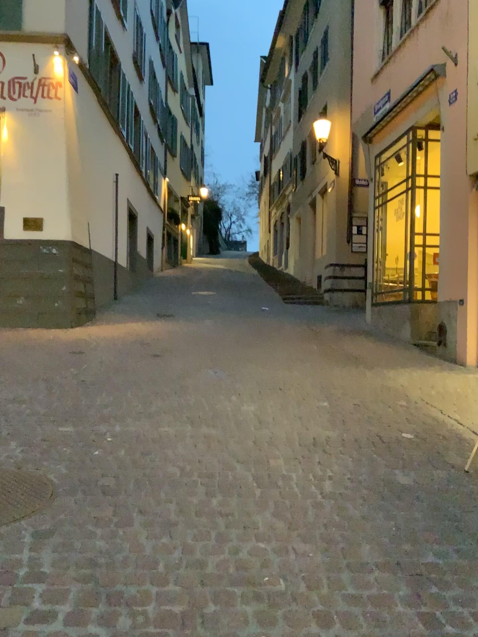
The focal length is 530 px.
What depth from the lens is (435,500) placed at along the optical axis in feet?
9.37

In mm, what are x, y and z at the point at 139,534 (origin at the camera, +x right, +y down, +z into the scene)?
(-433, 982, 2324)

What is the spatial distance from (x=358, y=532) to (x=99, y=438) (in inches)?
71.7

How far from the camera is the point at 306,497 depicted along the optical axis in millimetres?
2793

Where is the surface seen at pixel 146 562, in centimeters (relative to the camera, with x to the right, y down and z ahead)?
(-37, 101, 212)

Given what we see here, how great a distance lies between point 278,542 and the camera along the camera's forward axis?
7.70 feet

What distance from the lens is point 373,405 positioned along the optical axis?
4570 millimetres

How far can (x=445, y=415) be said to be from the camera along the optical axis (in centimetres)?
436

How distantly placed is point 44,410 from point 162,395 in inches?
39.9

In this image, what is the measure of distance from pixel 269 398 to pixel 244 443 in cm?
120

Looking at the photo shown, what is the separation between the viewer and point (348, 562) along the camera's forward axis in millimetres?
2229

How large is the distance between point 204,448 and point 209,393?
1.42 meters

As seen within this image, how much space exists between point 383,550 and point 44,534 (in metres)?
1.48

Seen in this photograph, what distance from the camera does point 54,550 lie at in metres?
2.19

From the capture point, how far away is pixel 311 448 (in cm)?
353

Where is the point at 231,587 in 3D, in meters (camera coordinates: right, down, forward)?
(-0.02, 1.04, 2.00)

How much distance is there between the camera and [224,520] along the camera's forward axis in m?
2.51
